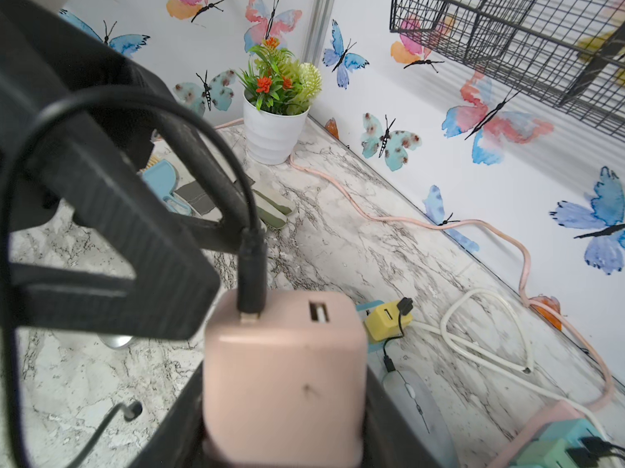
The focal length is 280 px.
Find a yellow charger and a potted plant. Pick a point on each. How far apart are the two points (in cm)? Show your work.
Yellow charger: at (379, 323), depth ≈ 31.3 cm
Potted plant: at (282, 83), depth ≈ 47.6 cm
Offset across the image ≈ 33.8 cm
Depth offset = 47.6 - 31.3 = 16.3 cm
Straight-line distance = √(offset across the image² + depth offset²) = √(33.8² + 16.3²) = 37.5 cm
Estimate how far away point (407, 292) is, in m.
0.432
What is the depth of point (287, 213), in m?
0.490
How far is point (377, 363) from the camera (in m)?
0.356
